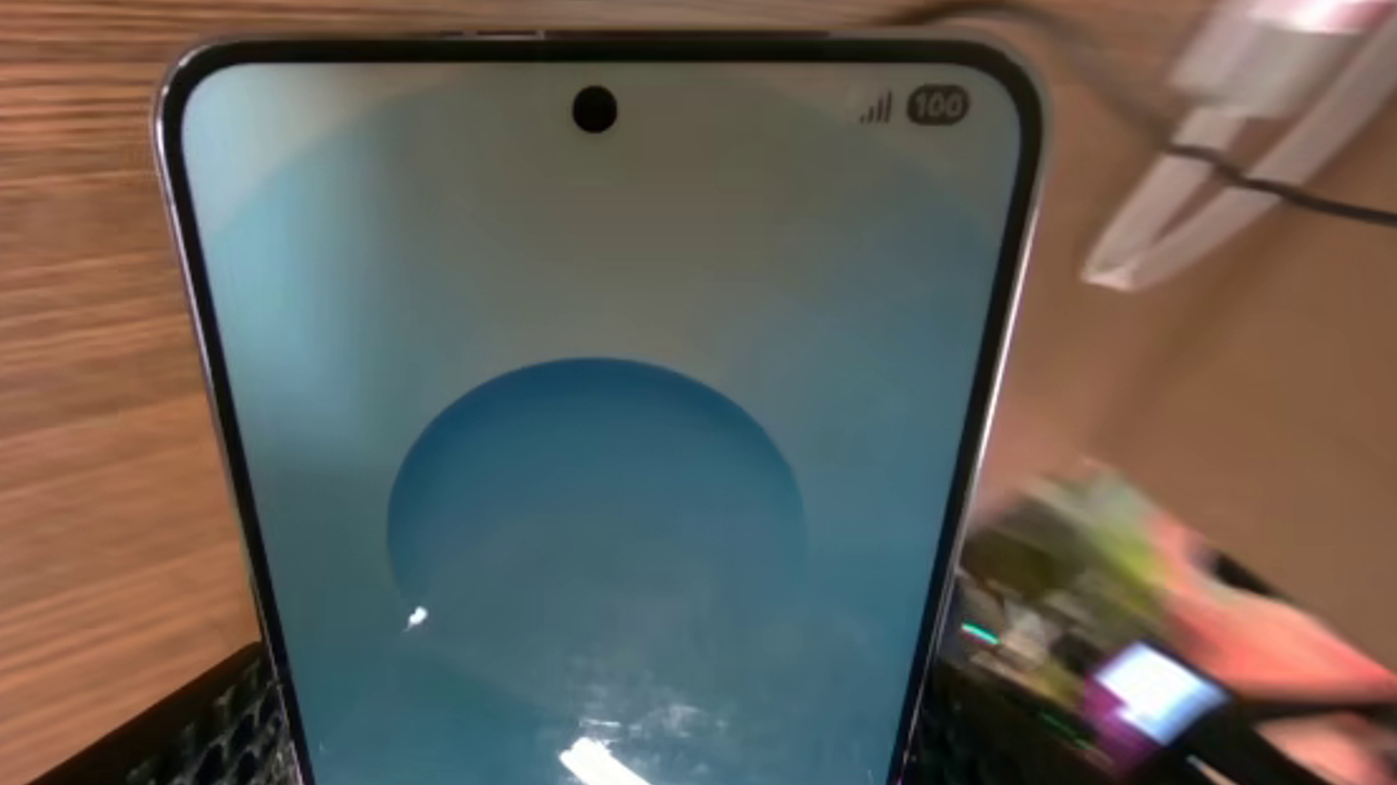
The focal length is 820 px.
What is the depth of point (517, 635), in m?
0.086
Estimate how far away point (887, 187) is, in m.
0.066
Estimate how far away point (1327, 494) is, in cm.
63.2
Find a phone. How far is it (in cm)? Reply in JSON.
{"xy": [605, 270], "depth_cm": 7.0}
